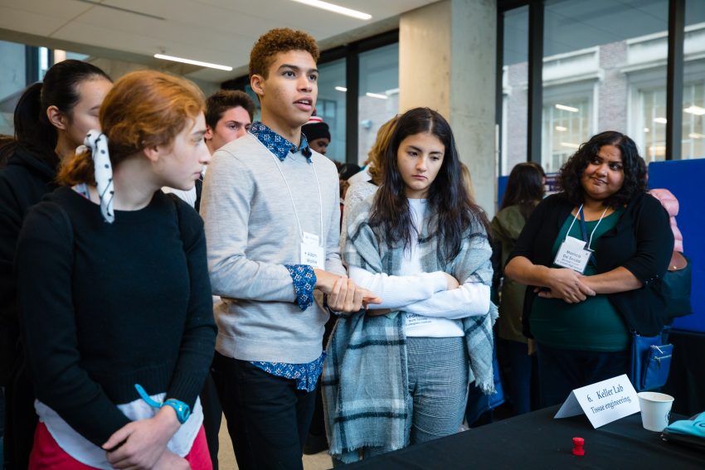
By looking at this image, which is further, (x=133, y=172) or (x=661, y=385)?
(x=661, y=385)

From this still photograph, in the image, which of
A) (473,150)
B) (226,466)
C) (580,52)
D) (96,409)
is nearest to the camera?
(96,409)

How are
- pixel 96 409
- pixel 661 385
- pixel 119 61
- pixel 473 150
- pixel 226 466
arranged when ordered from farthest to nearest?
pixel 119 61 > pixel 473 150 > pixel 226 466 > pixel 661 385 > pixel 96 409

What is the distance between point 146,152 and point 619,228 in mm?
1685

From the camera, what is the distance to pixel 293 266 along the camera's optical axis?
1.33 meters

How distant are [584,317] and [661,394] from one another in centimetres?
76

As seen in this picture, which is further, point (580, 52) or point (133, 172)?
point (580, 52)

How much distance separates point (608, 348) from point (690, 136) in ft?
11.7

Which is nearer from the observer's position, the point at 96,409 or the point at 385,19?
the point at 96,409

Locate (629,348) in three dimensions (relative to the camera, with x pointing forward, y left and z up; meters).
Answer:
(2.01, -0.96, -0.39)

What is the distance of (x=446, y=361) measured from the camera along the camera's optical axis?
1.58 m

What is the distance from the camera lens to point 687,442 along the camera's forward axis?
1124mm

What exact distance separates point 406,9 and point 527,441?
5.19 meters

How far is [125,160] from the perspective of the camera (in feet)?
3.33

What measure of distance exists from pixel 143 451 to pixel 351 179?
88.2 inches

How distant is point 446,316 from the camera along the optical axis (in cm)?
158

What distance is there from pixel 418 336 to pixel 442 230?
0.31m

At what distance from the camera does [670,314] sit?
7.68ft

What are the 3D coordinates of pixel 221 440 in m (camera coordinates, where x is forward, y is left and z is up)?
(2.98, 0.67, -1.05)

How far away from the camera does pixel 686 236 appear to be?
9.42ft

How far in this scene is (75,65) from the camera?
134cm

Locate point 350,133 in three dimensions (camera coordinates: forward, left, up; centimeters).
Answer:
(707, 3, 123)

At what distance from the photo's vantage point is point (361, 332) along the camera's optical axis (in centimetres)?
160
